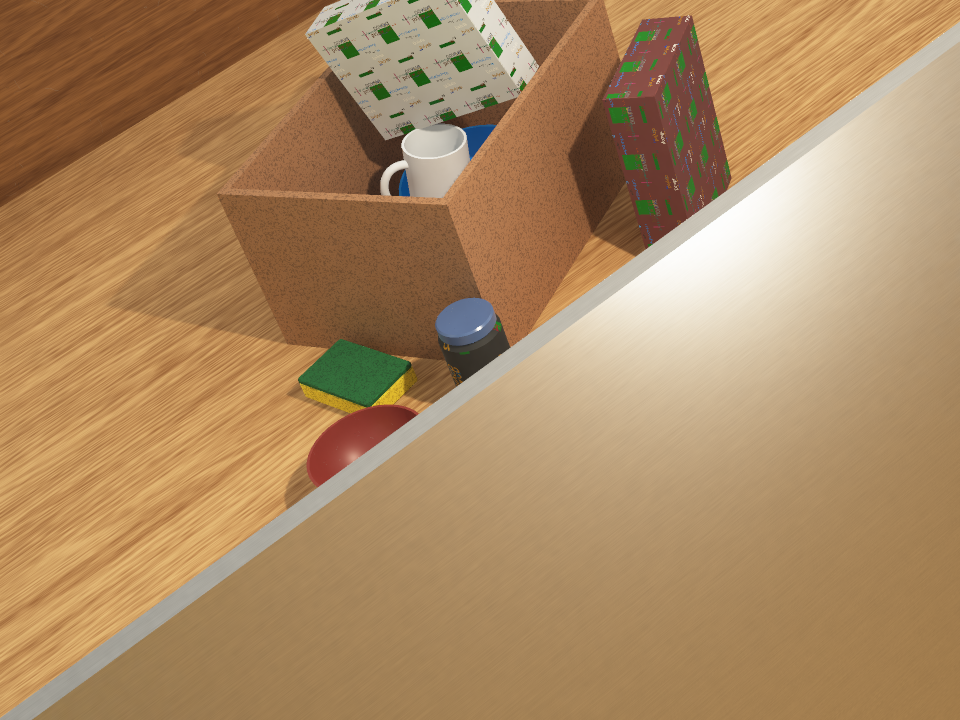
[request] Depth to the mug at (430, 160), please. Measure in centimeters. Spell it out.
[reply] one hundred ninety-five centimetres
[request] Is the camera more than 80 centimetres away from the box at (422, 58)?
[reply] yes
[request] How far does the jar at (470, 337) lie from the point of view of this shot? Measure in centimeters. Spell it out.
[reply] one hundred seventy-five centimetres
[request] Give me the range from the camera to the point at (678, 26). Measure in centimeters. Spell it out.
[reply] one hundred eighty-six centimetres
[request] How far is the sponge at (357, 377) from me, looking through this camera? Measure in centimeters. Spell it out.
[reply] one hundred eighty-seven centimetres
